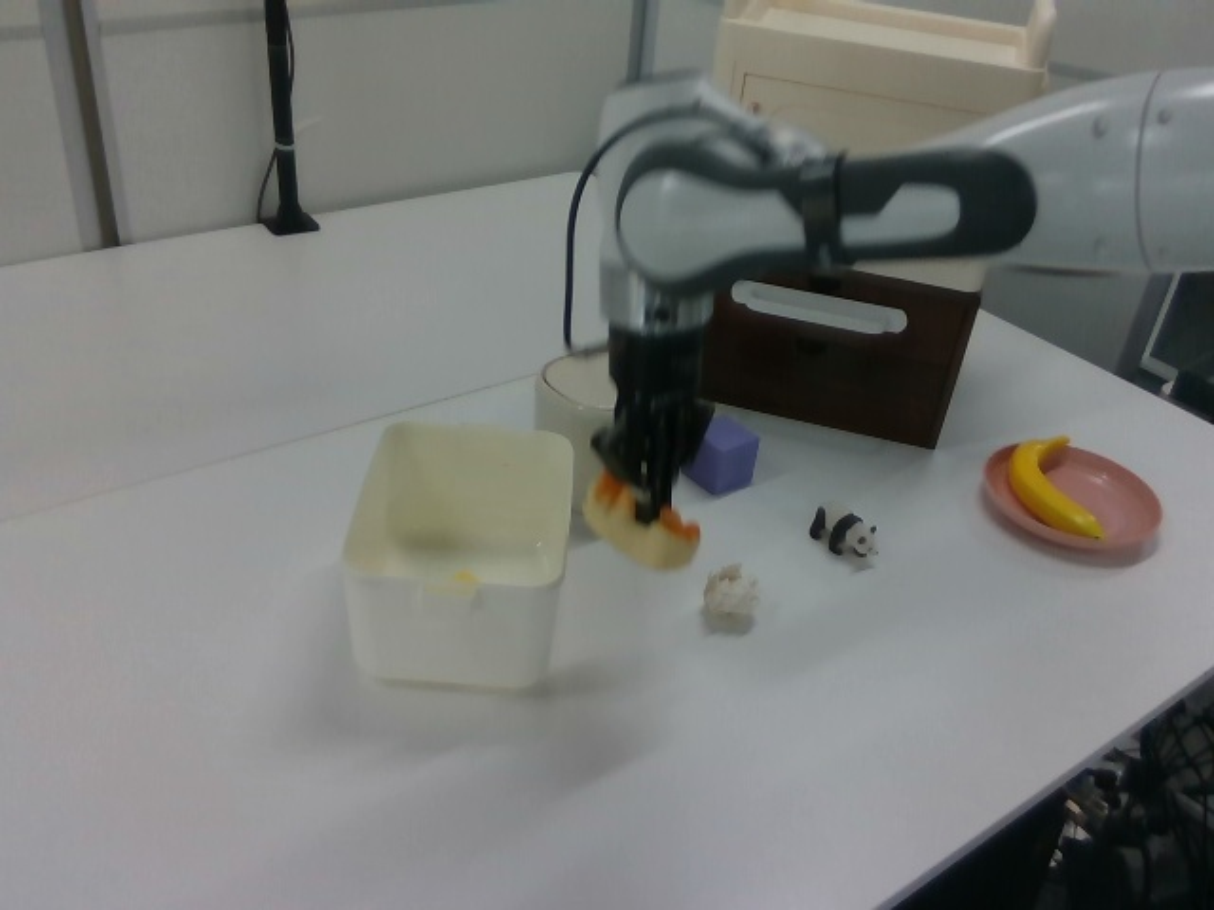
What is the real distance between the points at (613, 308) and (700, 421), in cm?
14.5
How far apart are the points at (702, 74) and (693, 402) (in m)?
0.26
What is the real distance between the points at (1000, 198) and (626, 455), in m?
0.36
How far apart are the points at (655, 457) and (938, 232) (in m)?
0.34
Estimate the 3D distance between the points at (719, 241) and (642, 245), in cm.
5.1
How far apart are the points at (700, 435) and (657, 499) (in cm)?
6.7
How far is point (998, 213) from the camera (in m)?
0.62
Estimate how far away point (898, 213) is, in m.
0.64
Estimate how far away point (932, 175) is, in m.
0.63
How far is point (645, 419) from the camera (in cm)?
90.0
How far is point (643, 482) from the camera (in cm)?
91.8
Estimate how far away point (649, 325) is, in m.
0.85
